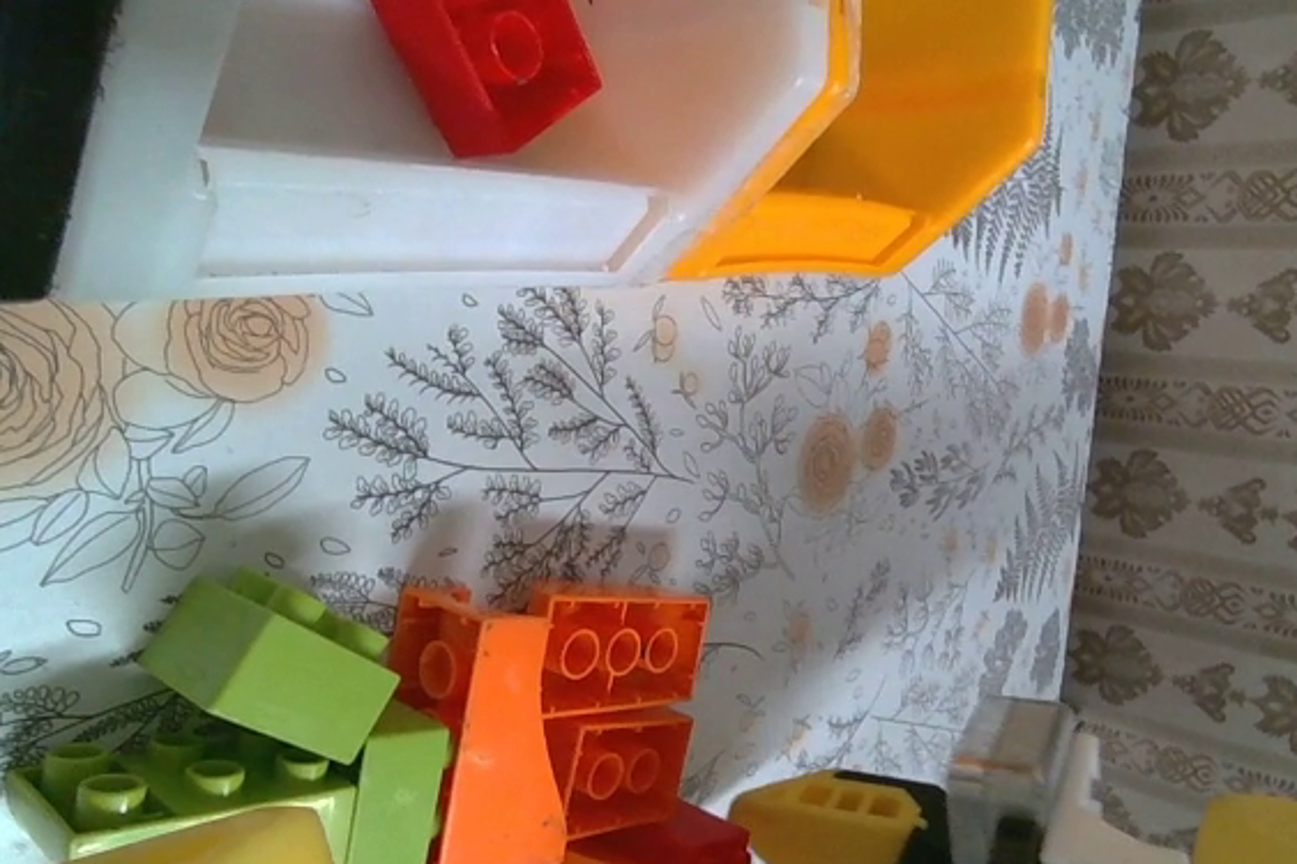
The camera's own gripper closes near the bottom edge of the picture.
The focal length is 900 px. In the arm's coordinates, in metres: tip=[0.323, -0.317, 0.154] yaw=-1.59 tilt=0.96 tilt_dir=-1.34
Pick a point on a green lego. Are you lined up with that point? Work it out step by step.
Green lego: at (254, 650)
Where the gripper would land, going straight down: (259, 628)
Offset right in the picture ~ -0.002 m
Offset up in the picture ~ -0.003 m
Picture right, in the arm's axes = (cos(yaw), sin(yaw)) = (cos(-1.59), sin(-1.59)) = (-0.019, -1.000)
Picture up, in the arm's axes = (-sin(yaw), cos(yaw)) = (1.000, -0.019)
Move = offset right * picture right + offset up * picture up = -0.002 * (-0.019, -1.000) + (-0.003) * (1.000, -0.019) = (-0.003, 0.002) m
Target = tip + move = (0.323, -0.317) + (-0.003, 0.002) = (0.320, -0.315) m
Distance to move = sqrt((-0.003)**2 + 0.002**2) = 0.004 m
Lined up (within 0.02 m)? 0.004 < 0.02, so yes
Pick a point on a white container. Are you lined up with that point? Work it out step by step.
White container: at (268, 155)
Where the gripper would land, going straight down: (259, 628)
Offset right in the picture ~ 0.003 m
Offset up in the picture ~ 0.076 m
Picture right, in the arm's axes = (cos(yaw), sin(yaw)) = (cos(-1.59), sin(-1.59)) = (-0.019, -1.000)
Picture up, in the arm's axes = (-sin(yaw), cos(yaw)) = (1.000, -0.019)
Move = offset right * picture right + offset up * picture up = 0.003 * (-0.019, -1.000) + 0.076 * (1.000, -0.019) = (0.076, -0.004) m
Target = tip + move = (0.323, -0.317) + (0.076, -0.004) = (0.399, -0.321) m
Distance to move = sqrt(0.076**2 + (-0.004)**2) = 0.076 m
Lined up (within 0.02 m)? 0.076 >= 0.02, so no
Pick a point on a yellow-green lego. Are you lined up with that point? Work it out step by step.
Yellow-green lego: at (88, 800)
Where the gripper would land, going straight down: (259, 628)
Offset right in the picture ~ -0.028 m
Offset up in the picture ~ -0.022 m
Picture right, in the arm's axes = (cos(yaw), sin(yaw)) = (cos(-1.59), sin(-1.59)) = (-0.019, -1.000)
Picture up, in the arm's axes = (-sin(yaw), cos(yaw)) = (1.000, -0.019)
Move = offset right * picture right + offset up * picture up = -0.028 * (-0.019, -1.000) + (-0.022) * (1.000, -0.019) = (-0.021, 0.028) m
Target = tip + move = (0.323, -0.317) + (-0.021, 0.028) = (0.302, -0.289) m
Distance to move = sqrt((-0.021)**2 + 0.028**2) = 0.035 m
Lined up (within 0.02 m)? 0.035 >= 0.02, so no
